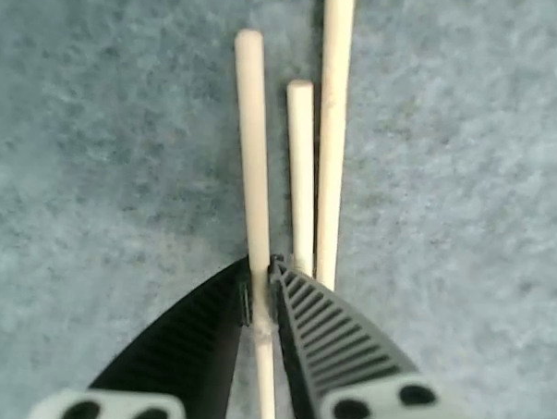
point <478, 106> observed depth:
3.8 inches
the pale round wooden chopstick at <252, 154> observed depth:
4.0 inches
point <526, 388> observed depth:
6.3 inches
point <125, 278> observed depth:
5.5 inches
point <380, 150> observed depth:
4.1 inches
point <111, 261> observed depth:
5.3 inches
